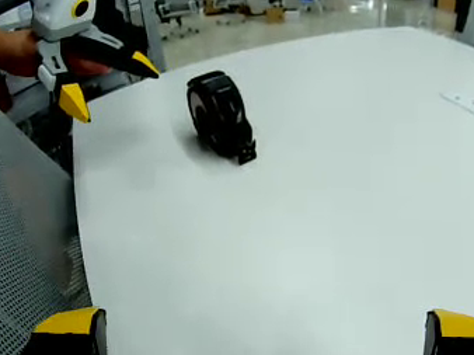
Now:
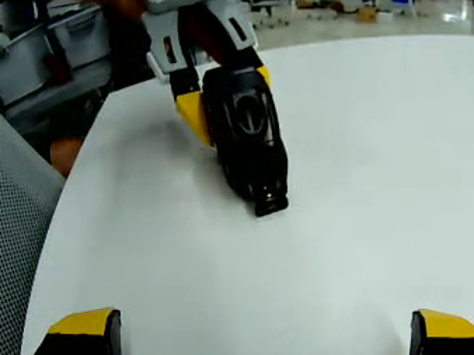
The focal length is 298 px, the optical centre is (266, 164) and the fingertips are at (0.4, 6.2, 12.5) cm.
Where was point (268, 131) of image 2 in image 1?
[239, 113]
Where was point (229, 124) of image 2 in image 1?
[217, 109]
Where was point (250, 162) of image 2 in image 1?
[231, 132]
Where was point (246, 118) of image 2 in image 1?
[228, 104]
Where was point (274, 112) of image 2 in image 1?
[241, 102]
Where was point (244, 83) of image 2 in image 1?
[222, 83]
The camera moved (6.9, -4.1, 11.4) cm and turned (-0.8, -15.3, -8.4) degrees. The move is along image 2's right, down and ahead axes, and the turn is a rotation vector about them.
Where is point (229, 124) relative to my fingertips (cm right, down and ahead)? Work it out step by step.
Match in image 1: (217, 109)
Lens distortion: small
With the camera's turn undone = (217, 109) rotated by (0.8, 15.3, 8.4) degrees = (306, 104)
Shift in x = 306 − 229 = 77 px
Pixels from centre = 306 − 266 = 40 px
Depth = (focal length × move right − pixels from centre × move ahead) ÷ shift = (298 × 6.9 − 40 × 11.4) ÷ 77 = (2056.2 − 456) ÷ 77 = 1600.2 ÷ 77 = 20.8 cm
Right of the camera ≈ -2.7 cm
Down from the camera ≈ -2.9 cm
From the fingertips = (right, down, depth) − fingertips = (-2.7, -2.9, 20.8) − (0.4, 6.2, 12.5) = (-3.1, -9.1, 8.3) cm
Between the fingers? no
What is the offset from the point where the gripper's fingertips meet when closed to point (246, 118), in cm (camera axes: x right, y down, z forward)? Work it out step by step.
Match in image 1: (228, 104)
Lens distortion: small
With the camera's turn undone = (228, 104) rotated by (0.8, 15.3, 8.4) degrees = (317, 100)
Shift in x = 317 − 246 = 71 px
Pixels from centre = 317 − 266 = 51 px
Depth = (focal length × move right − pixels from centre × move ahead) ÷ shift = (298 × 6.9 − 51 × 11.4) ÷ 71 = (2056.2 − 581.4) ÷ 71 = 1474.8 ÷ 71 = 20.8 cm
Right of the camera = (x − centre x) × depth ÷ focal length = (246 − 266) × 20.8 ÷ 298 = -1.4 cm
Down from the camera = (y − centre y) × depth ÷ focal length = (118 − 164) × 20.8 ÷ 298 = -3.2 cm
From the fingertips = (right, down, depth) − fingertips = (-1.4, -3.2, 20.8) − (0.4, 6.2, 12.5) = (-1.8, -9.4, 8.3) cm
Between the fingers? no
